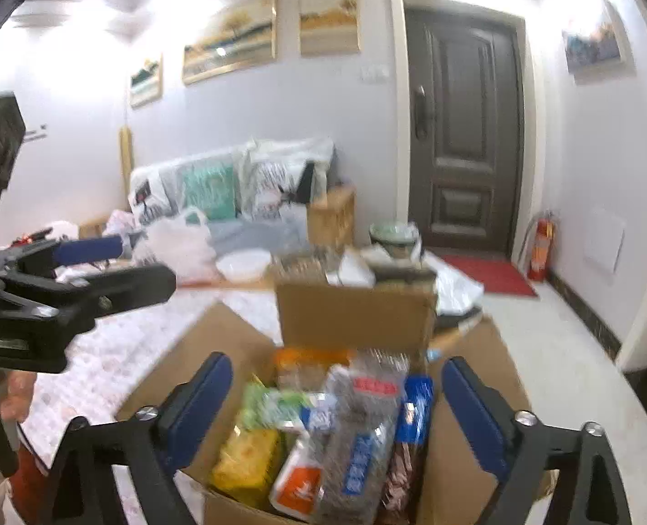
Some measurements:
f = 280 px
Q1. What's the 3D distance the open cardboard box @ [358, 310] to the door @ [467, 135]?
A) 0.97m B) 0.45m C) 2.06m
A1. C

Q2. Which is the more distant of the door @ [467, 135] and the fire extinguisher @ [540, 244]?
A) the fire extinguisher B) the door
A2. B

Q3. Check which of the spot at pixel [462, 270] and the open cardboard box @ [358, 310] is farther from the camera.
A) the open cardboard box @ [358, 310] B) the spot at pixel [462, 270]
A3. B

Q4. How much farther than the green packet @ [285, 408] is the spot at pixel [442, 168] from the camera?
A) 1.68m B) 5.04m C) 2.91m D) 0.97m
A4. A

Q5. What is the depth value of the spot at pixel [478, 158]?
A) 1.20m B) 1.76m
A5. B

